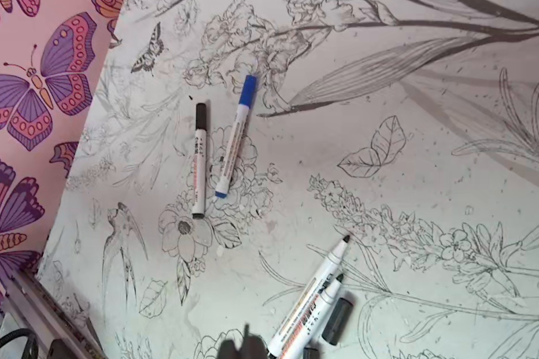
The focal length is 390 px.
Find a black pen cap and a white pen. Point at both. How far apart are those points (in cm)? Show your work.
Black pen cap: pixel (331, 334), depth ≈ 32.1 cm
White pen: pixel (331, 265), depth ≈ 33.6 cm
Offset in the image plane ≈ 4.9 cm
Depth offset = 33.6 - 32.1 = 1.5 cm
Distance = √(offset in the image plane² + depth offset²) = √(4.9² + 1.5²) = 5.1 cm
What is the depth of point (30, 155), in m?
0.718
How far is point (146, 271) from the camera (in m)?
0.501
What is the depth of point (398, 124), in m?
0.341
